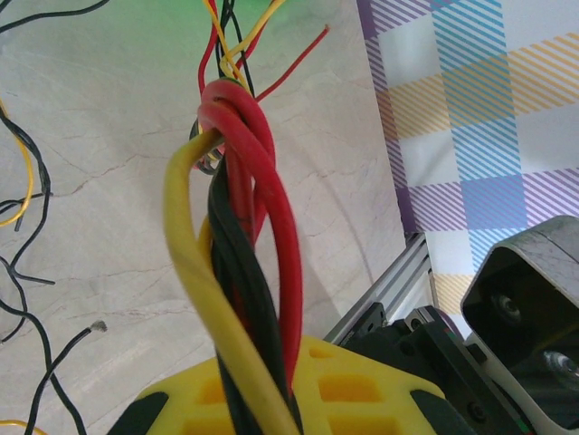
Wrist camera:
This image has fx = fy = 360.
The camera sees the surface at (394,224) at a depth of 22.2 inches.
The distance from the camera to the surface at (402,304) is 22.3 inches.
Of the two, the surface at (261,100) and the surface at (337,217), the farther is the surface at (337,217).
